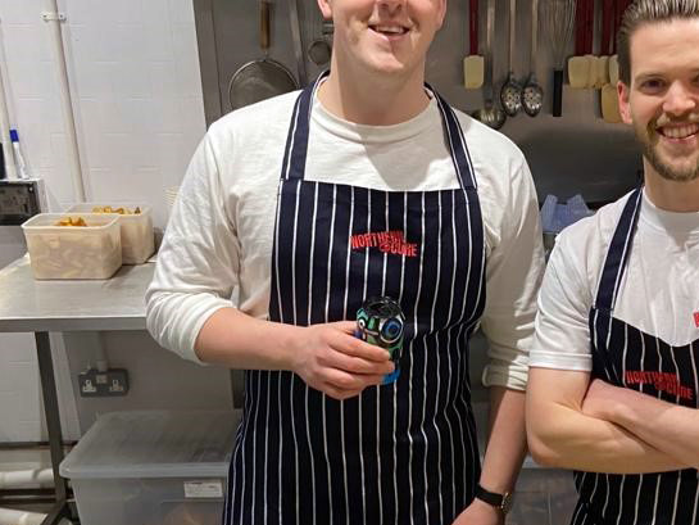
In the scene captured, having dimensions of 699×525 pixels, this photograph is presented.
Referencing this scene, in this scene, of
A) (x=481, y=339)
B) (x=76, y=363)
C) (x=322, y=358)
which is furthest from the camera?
(x=76, y=363)

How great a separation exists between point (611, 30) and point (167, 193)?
147cm

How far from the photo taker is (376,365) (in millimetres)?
1293

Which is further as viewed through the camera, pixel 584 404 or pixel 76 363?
pixel 76 363

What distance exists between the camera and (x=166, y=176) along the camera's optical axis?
3134mm

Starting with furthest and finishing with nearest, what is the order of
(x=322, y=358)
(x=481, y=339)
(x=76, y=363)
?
(x=76, y=363) → (x=481, y=339) → (x=322, y=358)

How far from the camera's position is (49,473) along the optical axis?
11.1ft

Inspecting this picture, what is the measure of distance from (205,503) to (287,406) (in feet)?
4.72

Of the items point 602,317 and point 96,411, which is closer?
point 602,317

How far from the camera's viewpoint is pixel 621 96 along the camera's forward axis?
133 cm

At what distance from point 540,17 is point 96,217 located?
1454 mm

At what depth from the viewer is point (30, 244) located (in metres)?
2.82

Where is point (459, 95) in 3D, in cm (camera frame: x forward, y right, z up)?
(297, 35, 52)

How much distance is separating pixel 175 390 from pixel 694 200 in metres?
2.34

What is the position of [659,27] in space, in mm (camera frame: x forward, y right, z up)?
(1236, 409, 311)

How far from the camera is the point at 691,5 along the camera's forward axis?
1.22 m

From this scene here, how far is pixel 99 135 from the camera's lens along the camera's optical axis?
10.2 ft

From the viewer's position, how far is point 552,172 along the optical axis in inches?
118

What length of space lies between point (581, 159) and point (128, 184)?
1438 millimetres

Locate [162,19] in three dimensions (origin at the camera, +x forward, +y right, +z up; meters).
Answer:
(3.01, -0.55, 0.72)

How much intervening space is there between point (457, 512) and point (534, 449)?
0.91 ft

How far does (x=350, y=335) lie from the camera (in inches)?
52.4

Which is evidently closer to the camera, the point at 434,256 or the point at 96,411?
the point at 434,256
